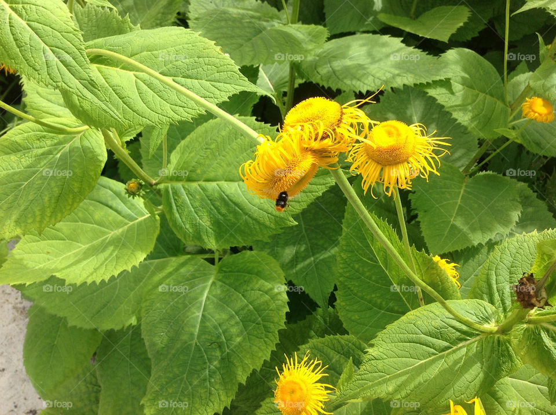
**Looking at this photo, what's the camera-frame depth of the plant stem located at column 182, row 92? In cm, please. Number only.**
44.5

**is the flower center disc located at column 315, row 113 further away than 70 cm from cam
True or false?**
false

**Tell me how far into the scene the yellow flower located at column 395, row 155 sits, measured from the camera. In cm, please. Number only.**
44.3

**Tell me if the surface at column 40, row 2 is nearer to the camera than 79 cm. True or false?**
true

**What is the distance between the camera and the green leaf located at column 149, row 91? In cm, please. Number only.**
48.5

